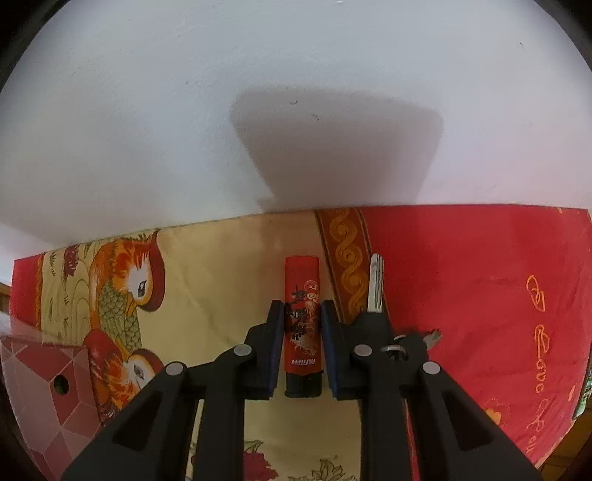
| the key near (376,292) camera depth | 119 mm |
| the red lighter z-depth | 113 mm |
